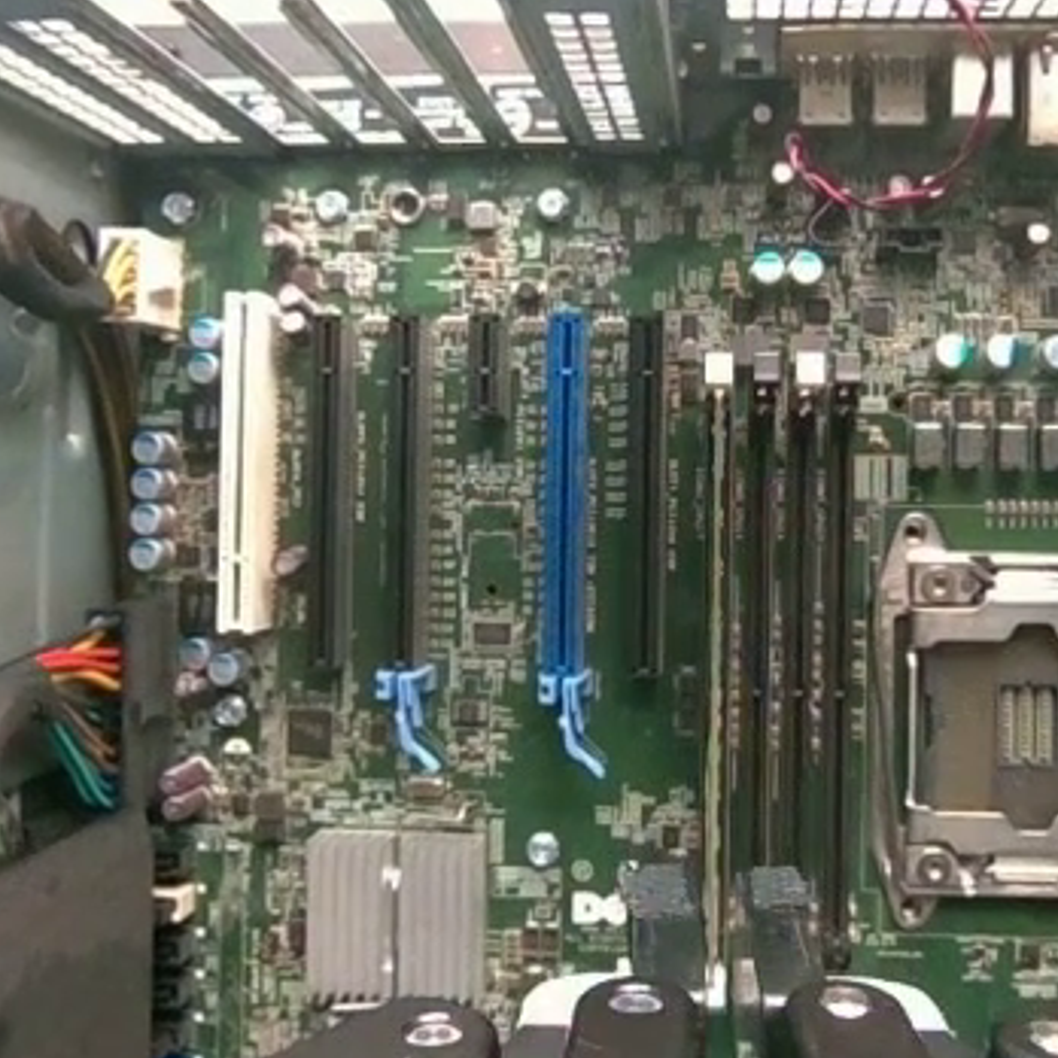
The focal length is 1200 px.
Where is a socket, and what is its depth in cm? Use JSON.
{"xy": [1038, 725], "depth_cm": 29.8}
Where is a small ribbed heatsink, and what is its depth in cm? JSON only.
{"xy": [393, 910], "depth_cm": 30.1}
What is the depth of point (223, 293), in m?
0.316
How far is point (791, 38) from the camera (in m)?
0.280
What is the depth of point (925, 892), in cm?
29.4
